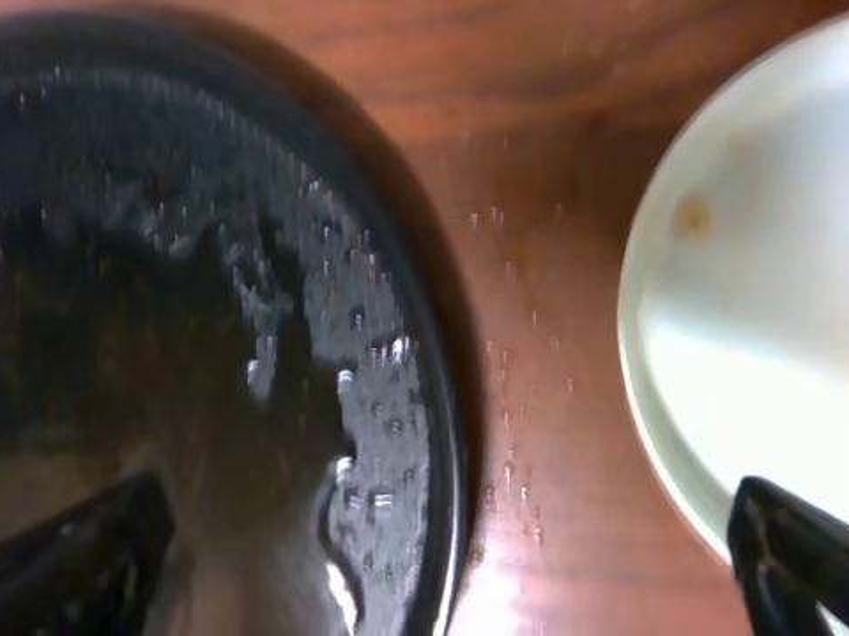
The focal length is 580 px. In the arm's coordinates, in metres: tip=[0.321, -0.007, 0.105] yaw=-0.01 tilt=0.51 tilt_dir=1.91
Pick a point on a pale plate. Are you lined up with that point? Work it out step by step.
Pale plate: at (819, 276)
Going straight down, the gripper lands at: (504, 428)
Error right in the picture: about 0.103 m
Error up in the picture: about 0.053 m
Picture right, in the arm's axes = (cos(yaw), sin(yaw)) = (cos(-0.01), sin(-0.01)) = (1.000, -0.010)
Picture up, in the arm's axes = (-sin(yaw), cos(yaw)) = (0.010, 1.000)
Move = error right * picture right + error up * picture up = 0.103 * (1.000, -0.010) + 0.053 * (0.010, 1.000) = (0.104, 0.052) m
Target = tip + move = (0.321, -0.007) + (0.104, 0.052) = (0.425, 0.045) m
Distance to move = sqrt(0.104^2 + 0.052^2) = 0.116 m
Lined up (within 0.02 m)? 0.116 >= 0.02, so no
